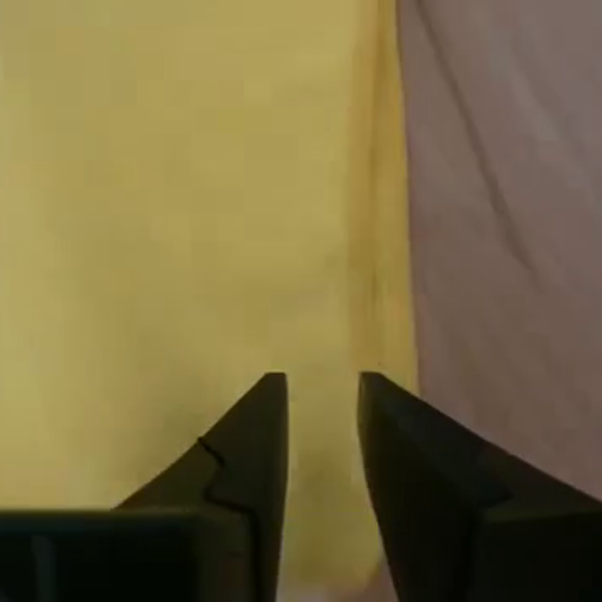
Question: Figure out the distance from the fingertips to the yellow towel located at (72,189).
Answer: 0.101 meters

